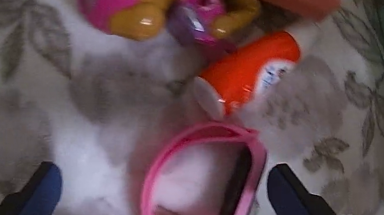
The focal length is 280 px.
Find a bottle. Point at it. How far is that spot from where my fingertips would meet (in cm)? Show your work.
Where the fingertips would meet: pixel (161, 159), depth ≈ 13.1 cm
Bottle: pixel (248, 71), depth ≈ 11.2 cm
Ahead = object depth - fingertip depth = 11.2 - 13.1 = -1.9 cm
Right of the fingertips ≈ 3.6 cm
Down from the fingertips ≈ -4.1 cm
Distance = sqrt(ahead^2 + right^2 + down^2) = sqrt((-1.9)^2 + 3.6^2 + (-4.1)^2) = 5.8 cm
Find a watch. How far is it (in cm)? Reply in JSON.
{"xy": [198, 184], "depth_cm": 12.7}
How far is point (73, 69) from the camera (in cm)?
12.7
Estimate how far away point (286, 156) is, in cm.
13.3
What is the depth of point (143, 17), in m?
0.104
